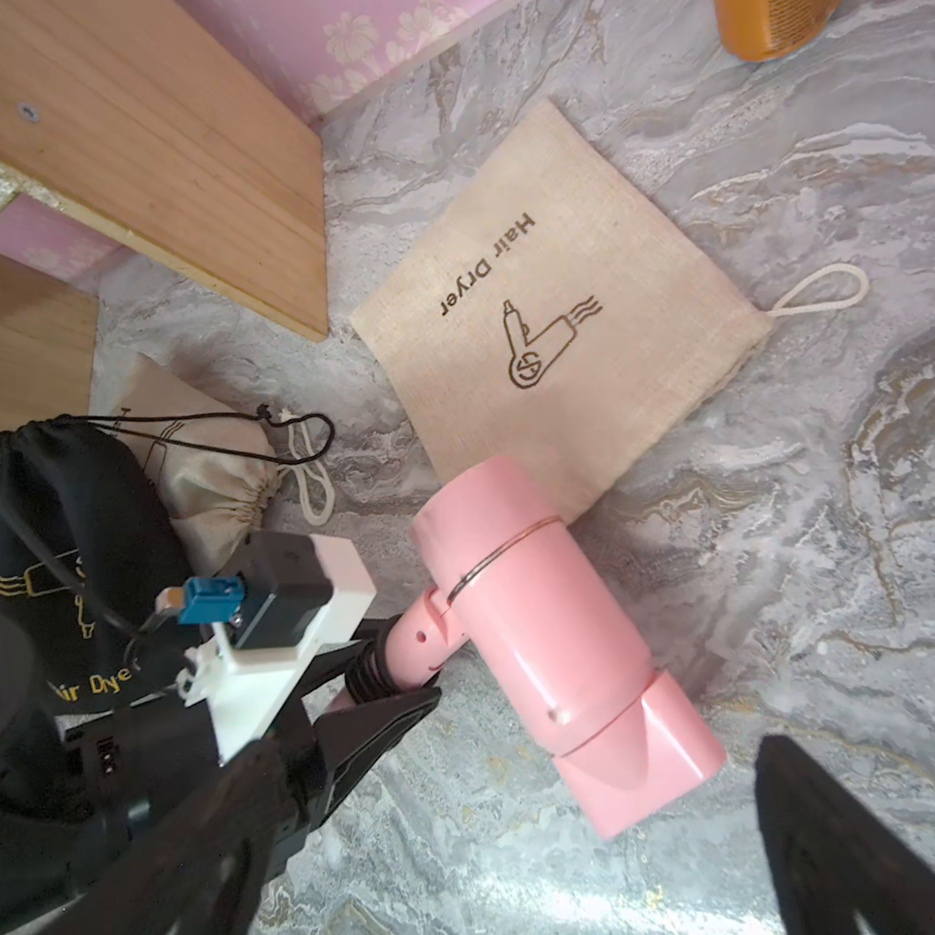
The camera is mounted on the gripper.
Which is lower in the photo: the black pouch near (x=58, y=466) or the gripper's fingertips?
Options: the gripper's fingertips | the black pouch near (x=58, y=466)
the gripper's fingertips

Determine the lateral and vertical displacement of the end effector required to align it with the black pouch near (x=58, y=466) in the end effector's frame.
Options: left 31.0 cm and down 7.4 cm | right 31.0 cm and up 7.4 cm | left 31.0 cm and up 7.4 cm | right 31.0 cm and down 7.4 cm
left 31.0 cm and down 7.4 cm

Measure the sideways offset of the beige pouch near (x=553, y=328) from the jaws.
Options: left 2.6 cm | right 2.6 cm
right 2.6 cm

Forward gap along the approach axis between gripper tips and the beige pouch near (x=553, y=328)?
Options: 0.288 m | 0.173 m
0.288 m

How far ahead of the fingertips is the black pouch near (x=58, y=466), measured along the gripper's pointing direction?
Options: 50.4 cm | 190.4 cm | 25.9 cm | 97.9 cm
25.9 cm

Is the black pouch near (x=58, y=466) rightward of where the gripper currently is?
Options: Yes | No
No

